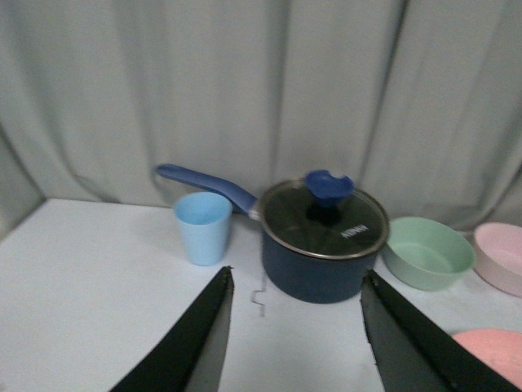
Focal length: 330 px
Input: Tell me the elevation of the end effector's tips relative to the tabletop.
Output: 272 millimeters
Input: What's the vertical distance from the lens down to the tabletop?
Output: 347 millimeters
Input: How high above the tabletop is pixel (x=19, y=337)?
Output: 0 millimeters
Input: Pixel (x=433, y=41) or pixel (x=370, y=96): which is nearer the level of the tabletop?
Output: pixel (x=370, y=96)
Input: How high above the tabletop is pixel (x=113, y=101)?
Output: 207 millimeters
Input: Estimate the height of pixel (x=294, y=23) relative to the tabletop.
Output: 307 millimeters
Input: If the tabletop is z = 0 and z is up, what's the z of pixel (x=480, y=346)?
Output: 26 millimeters
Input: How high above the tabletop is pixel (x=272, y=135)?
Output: 164 millimeters
